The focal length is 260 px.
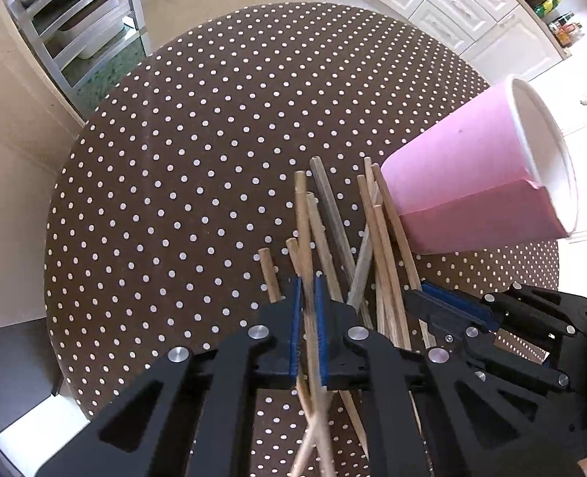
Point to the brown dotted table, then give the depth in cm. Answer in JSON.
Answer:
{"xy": [181, 169], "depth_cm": 13.3}

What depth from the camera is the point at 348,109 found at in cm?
16.3

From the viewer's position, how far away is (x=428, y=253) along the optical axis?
0.153 meters

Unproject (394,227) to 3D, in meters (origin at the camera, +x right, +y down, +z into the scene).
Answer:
(0.059, -0.006, 0.142)

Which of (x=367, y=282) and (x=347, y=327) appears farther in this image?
(x=367, y=282)

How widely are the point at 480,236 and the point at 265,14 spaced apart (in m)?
0.229

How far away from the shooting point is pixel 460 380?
52 mm

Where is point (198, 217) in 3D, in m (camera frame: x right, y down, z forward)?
(-0.052, -0.011, 0.133)

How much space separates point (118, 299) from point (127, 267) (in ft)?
0.065

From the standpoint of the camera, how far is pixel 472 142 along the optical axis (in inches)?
3.21

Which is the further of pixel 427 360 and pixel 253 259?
pixel 253 259

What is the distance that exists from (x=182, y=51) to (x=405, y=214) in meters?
0.189

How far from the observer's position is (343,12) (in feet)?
0.577

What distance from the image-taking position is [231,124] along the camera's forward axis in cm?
14.2

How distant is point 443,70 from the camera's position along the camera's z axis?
0.647 feet

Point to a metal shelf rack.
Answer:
(82, 1)

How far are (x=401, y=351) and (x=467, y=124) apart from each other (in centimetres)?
9.4

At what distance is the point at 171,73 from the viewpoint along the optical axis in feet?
0.444

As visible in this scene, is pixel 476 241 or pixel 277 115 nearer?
pixel 476 241
